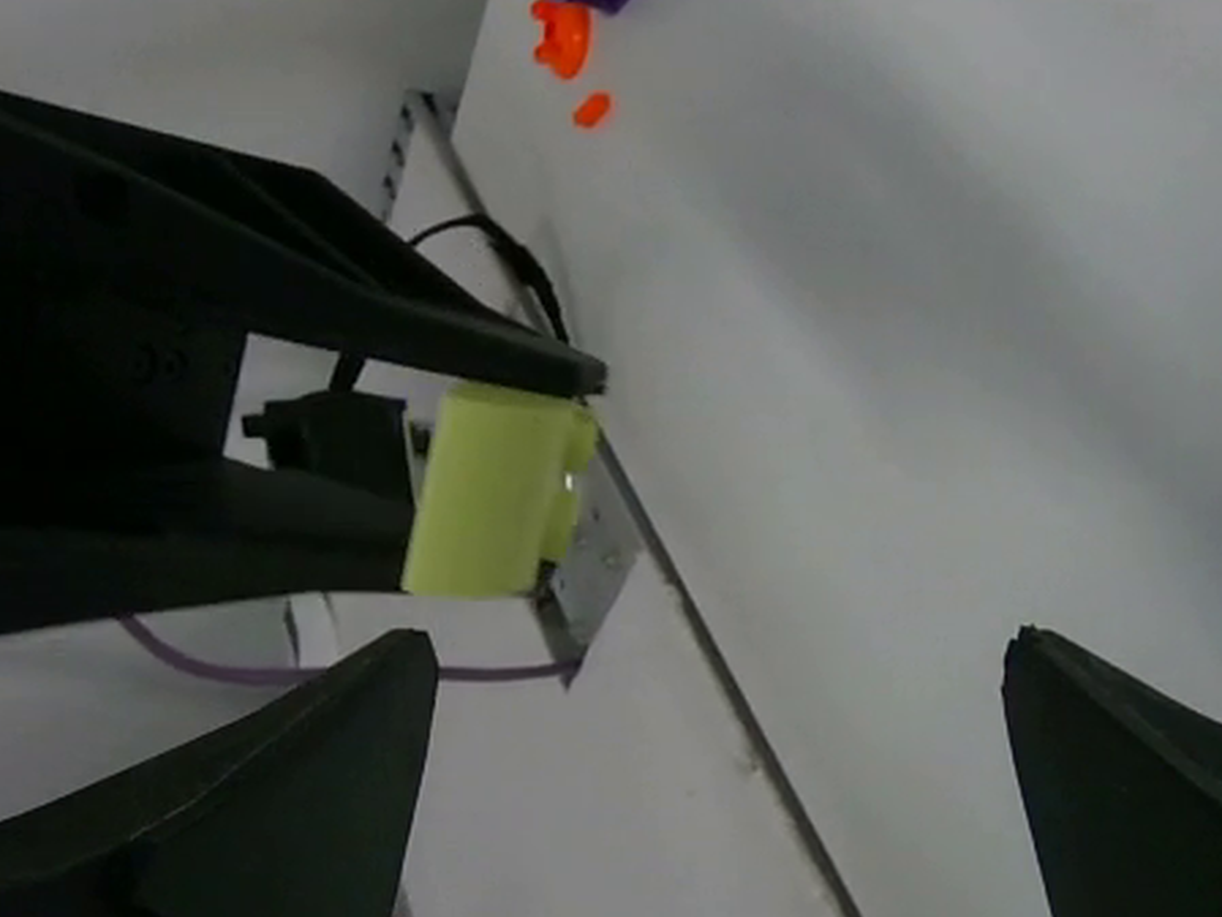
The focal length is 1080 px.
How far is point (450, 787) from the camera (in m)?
0.786
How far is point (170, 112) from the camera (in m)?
0.724
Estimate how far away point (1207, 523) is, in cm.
30.3
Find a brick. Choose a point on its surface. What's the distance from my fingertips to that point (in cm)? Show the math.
Where the fingertips would meet: pixel (718, 650), depth ≈ 14.9 cm
Brick: pixel (496, 491), depth ≈ 16.7 cm
Ahead = object depth − fingertip depth = 16.7 − 14.9 = 1.8 cm
Right of the fingertips ≈ -3.5 cm
Down from the fingertips ≈ -2.2 cm
Distance = √(ahead² + right² + down²) = √(1.8² + (-3.5)² + (-2.2)²) = 4.5 cm
